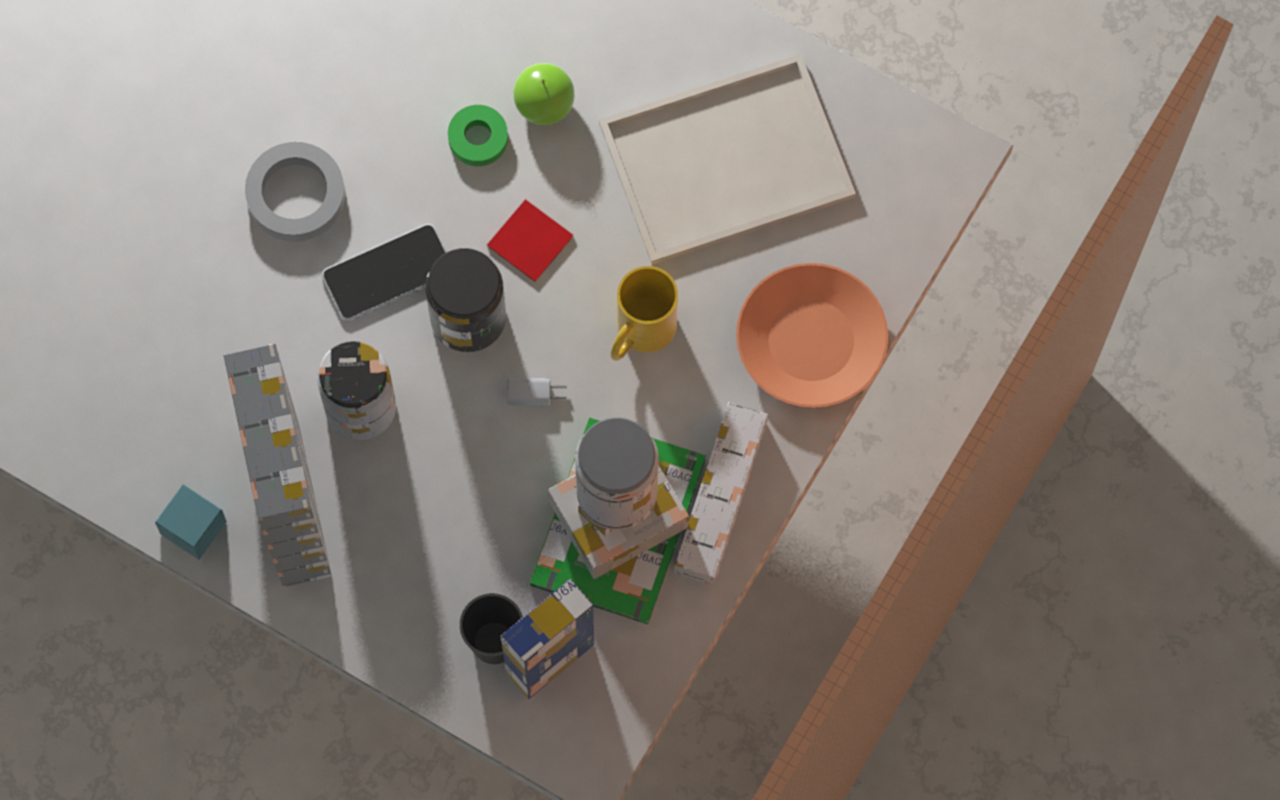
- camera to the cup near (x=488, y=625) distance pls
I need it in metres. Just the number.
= 4.07
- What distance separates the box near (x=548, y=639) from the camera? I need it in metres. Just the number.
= 3.88
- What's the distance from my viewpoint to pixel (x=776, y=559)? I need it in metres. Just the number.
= 4.74
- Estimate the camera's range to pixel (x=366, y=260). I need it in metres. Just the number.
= 4.20
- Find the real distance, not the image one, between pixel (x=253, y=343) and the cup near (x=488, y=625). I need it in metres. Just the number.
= 0.43
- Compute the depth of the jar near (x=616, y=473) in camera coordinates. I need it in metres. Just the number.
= 3.88
